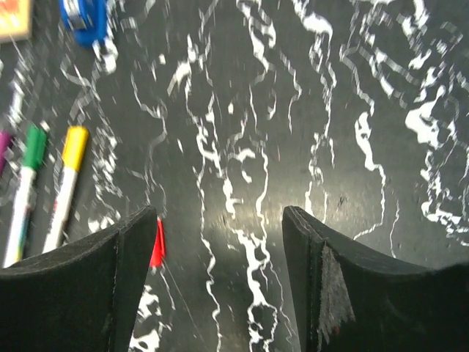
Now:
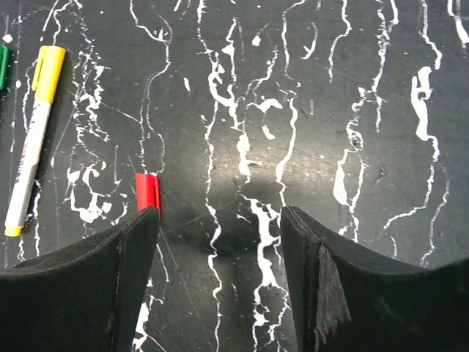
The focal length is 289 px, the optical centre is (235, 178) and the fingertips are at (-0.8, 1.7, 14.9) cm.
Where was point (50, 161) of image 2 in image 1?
[75, 216]
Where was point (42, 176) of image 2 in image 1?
[69, 228]
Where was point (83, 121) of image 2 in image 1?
[102, 182]
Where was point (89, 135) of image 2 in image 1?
[106, 192]
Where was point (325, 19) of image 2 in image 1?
[281, 88]
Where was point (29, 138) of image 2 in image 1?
[59, 197]
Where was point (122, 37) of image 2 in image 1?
[129, 115]
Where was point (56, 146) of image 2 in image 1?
[80, 203]
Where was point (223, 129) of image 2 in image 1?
[210, 177]
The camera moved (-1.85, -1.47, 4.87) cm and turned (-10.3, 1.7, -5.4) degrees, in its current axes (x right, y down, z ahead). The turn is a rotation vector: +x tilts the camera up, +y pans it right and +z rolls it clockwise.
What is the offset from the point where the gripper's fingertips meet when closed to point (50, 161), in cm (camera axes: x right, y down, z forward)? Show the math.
Same point in image 1: (75, 216)
Lens distortion: small
With the camera's turn undone = (75, 216) rotated by (10.3, -1.7, 5.4) degrees = (64, 148)
Disparity in x = 64 − 50 = 14 px
Pixels from centre = 64 − 235 = -171 px
Depth = (focal length × move right − pixels from centre × move ahead) / disparity = (289 × (-1.85) − (-171) × 4.87) / 14 = (-534.65 − (-832.77)) / 14 = 298.12 / 14 = 21.3 cm
Right of the camera ≈ -13.8 cm
Down from the camera ≈ -1.3 cm
Offset = (right, down, depth) − fingertips = (-13.8, -1.3, 21.3) − (-0.8, 1.7, 14.9) = (-13.0, -3.0, 6.4) cm
Between the fingers? no
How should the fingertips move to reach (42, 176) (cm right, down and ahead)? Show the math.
Same point in image 1: (69, 228)
Lens distortion: small
With the camera's turn undone = (69, 228) rotated by (10.3, -1.7, 5.4) degrees = (58, 160)
Disparity in x = 58 − 42 = 16 px
Pixels from centre = 58 − 235 = -177 px
Depth = (focal length × move right − pixels from centre × move ahead) / disparity = (289 × (-1.85) − (-177) × 4.87) / 16 = (-534.65 − (-861.99)) / 16 = 327.34 / 16 = 20.5 cm
Right of the camera = (x − centre x) × depth / focal length = (42 − 235) × 20.5 / 289 = -13.7 cm
Down from the camera = (y − centre y) × depth / focal length = (176 − 178) × 20.5 / 289 = -0.1 cm
Offset = (right, down, depth) − fingertips = (-13.7, -0.1, 20.5) − (-0.8, 1.7, 14.9) = (-12.9, -1.8, 5.6) cm
Between the fingers? no
